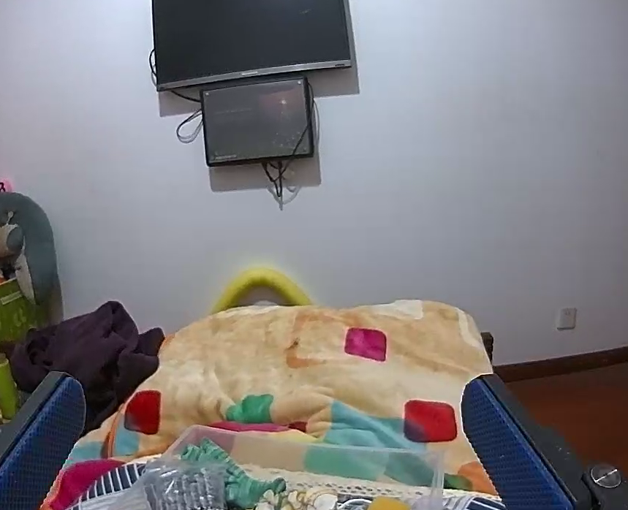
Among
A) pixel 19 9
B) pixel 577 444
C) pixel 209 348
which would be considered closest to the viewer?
pixel 209 348

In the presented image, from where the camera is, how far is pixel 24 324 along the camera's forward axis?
1.553 metres

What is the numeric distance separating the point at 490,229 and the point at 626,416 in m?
0.933

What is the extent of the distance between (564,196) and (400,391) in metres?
1.293

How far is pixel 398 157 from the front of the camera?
160.9 cm

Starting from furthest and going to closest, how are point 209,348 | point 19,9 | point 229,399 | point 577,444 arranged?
point 19,9 → point 577,444 → point 209,348 → point 229,399

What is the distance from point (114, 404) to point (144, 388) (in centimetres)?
8.2

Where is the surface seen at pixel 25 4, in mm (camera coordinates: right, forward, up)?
(-1302, 1536, 1179)

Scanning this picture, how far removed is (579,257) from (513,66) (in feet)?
2.640

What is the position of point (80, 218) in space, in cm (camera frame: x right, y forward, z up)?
(-97.3, 171.4, 15.4)

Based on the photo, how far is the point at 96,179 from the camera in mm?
1678

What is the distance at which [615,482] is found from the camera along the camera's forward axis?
0.072 meters

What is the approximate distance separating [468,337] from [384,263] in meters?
0.788

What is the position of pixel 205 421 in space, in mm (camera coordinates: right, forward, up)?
(-191, 757, -301)

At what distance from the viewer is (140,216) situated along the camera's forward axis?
1.703 metres

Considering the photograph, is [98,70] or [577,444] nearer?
[577,444]

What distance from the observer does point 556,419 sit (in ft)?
4.705

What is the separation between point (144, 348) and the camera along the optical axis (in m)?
0.981

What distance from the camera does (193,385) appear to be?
0.807 metres

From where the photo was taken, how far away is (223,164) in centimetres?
158.6

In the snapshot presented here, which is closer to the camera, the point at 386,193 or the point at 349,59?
the point at 349,59

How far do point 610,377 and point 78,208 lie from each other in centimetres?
241.6
